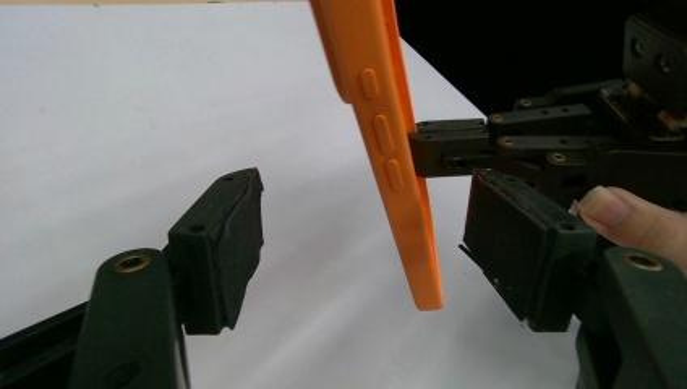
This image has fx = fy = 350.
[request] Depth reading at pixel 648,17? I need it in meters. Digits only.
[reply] 0.143
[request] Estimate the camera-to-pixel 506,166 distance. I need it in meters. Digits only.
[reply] 0.164
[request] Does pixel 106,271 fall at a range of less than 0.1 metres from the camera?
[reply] yes
